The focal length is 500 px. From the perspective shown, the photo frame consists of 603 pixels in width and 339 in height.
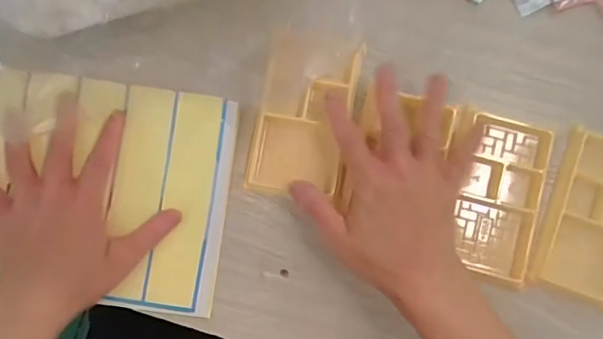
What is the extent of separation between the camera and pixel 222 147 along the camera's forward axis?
15.78 inches

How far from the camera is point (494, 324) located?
33.0 cm

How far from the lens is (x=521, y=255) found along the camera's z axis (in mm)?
400

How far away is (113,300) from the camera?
382 millimetres

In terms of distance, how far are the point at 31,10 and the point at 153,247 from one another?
0.19 m

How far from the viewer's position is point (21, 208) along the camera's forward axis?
37.0 centimetres

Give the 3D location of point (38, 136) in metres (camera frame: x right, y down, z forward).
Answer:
(-0.209, -0.026, 0.394)

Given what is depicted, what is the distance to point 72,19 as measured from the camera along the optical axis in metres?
0.35

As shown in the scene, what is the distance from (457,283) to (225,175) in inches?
7.62

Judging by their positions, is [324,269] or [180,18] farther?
[324,269]

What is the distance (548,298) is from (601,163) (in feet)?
0.41

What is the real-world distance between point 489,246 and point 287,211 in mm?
169

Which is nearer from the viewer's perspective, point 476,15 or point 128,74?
point 128,74

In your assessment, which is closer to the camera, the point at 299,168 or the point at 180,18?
the point at 180,18

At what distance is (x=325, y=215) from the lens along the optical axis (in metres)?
0.36

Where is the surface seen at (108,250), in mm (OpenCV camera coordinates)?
(-144, 61, 369)

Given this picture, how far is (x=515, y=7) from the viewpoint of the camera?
0.43 m

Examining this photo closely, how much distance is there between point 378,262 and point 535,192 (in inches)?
6.25

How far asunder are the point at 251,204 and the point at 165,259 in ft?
0.26

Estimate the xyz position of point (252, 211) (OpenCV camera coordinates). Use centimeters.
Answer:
(-4.0, 3.4, 40.2)

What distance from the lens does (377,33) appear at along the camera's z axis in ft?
1.39
